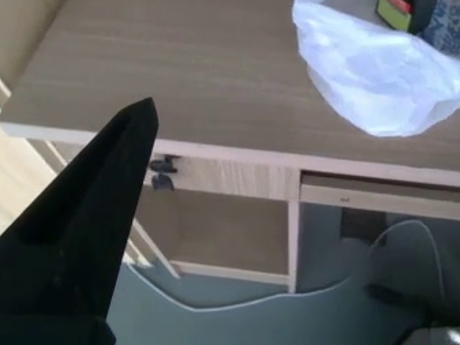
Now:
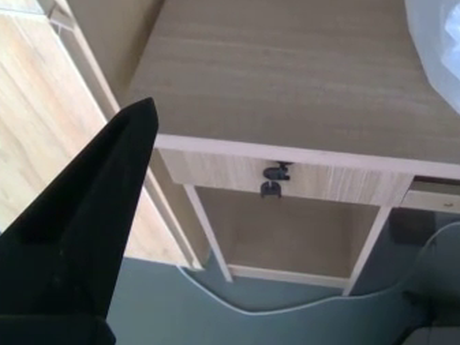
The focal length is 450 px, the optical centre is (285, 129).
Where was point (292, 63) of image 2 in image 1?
[183, 58]
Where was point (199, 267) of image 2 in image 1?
[148, 264]
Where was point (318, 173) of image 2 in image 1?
[209, 167]
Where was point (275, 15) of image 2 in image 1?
[174, 11]
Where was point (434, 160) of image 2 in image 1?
[305, 152]
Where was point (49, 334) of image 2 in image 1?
on the gripper
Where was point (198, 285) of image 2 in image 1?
[147, 282]
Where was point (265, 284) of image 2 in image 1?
[213, 281]
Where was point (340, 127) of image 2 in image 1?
[218, 120]
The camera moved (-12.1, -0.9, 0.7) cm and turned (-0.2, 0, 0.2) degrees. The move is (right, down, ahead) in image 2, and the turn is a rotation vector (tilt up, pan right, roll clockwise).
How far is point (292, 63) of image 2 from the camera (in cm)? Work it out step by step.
Same point in image 1: (183, 58)
Lens distortion: small
Without the rotation = (183, 58) rotated by (0.2, 0, -0.2) degrees = (183, 57)
Parallax in x = 183 - 292 = -109 px
Pixels from centre = 183 - 285 = -102 px
Depth = (focal length · move right - pixels from centre · move ahead) / parallax = (450 · (-12.1) - (-102) · 0.7) / (-109) = (-5445 - (-71.4)) / (-109) = -5373.6 / (-109) = 49.3 cm
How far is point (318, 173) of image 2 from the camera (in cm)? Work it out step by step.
Same point in image 1: (209, 167)
Lens distortion: small
Without the rotation = (209, 167) rotated by (0.2, 0, -0.2) degrees = (209, 166)
Parallax in x = 209 - 318 = -109 px
Pixels from centre = 209 - 285 = -76 px
Depth = (focal length · move right - pixels from centre · move ahead) / parallax = (450 · (-12.1) - (-76) · 0.7) / (-109) = (-5445 - (-53.2)) / (-109) = -5391.8 / (-109) = 49.5 cm
